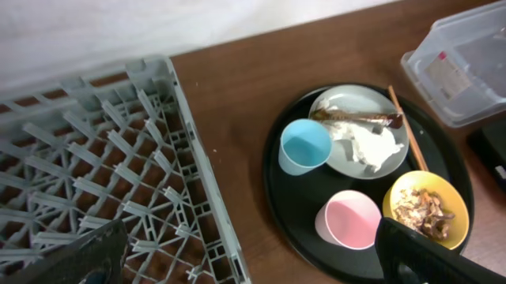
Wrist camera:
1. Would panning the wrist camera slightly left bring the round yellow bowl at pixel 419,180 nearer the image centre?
no
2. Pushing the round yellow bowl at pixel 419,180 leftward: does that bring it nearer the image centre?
yes
